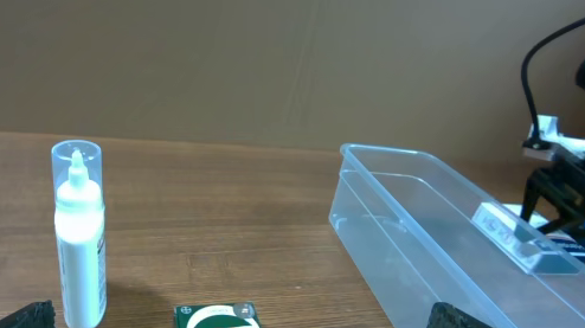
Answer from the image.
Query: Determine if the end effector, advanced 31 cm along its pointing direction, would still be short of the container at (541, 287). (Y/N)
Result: N
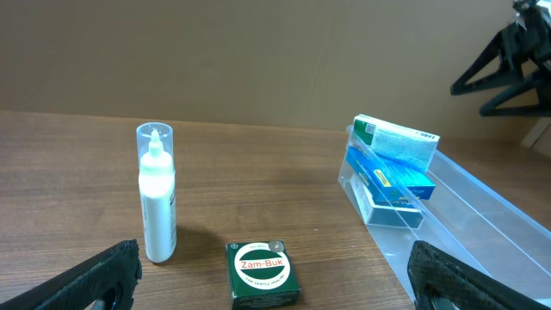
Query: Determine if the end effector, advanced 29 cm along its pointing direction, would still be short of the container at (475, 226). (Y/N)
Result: N
